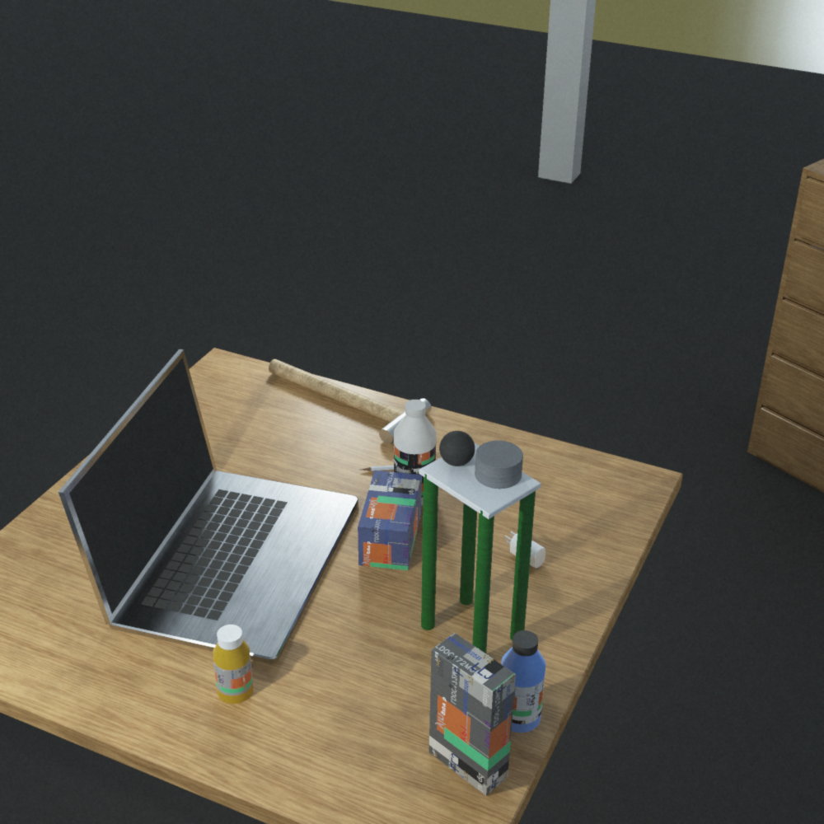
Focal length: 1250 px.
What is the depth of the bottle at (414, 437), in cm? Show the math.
Physical span: about 11.2 cm
Edge pixels: (414, 400), (414, 474)
Span in the image = 474 - 400 = 74 px
Depth = focal length * physical span / span in the image = 1250 * 11.2 / 74 = 189.2 cm
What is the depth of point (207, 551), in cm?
177.5
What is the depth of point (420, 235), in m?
4.257
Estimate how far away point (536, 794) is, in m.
2.326
